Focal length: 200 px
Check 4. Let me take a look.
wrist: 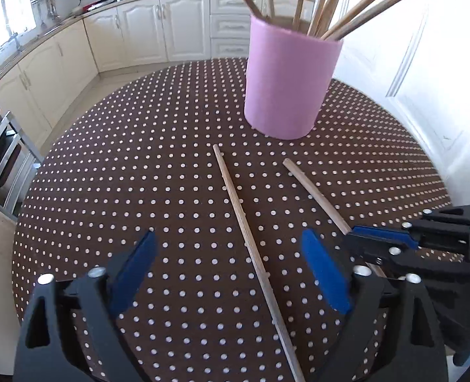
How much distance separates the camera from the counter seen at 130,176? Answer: The camera is 0.16 m from the counter seen at 130,176.
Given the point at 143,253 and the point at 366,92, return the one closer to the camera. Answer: Pretty sure it's the point at 143,253.
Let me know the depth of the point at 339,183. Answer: The point at 339,183 sits about 0.17 m away.
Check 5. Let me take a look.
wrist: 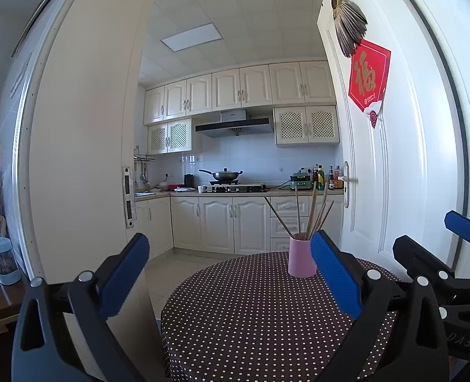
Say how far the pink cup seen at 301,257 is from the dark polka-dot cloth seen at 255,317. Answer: Looks like 0.19 m.
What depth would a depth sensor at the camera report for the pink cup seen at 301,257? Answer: The depth is 0.46 m.
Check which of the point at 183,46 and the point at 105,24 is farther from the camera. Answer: The point at 183,46 is the farther one.
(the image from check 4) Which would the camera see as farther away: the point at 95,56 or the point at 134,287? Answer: The farther one is the point at 95,56.
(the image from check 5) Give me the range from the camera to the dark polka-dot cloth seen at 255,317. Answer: The depth is 0.33 m.
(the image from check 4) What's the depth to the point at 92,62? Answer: I'd estimate 1.27 m.
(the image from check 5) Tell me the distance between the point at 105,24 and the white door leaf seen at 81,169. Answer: It comes to 0.33 m.
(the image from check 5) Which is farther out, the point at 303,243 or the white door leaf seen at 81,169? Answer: I'd go with the point at 303,243.
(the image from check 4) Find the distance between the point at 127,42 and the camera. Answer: The camera is 1.22 m from the point at 127,42.
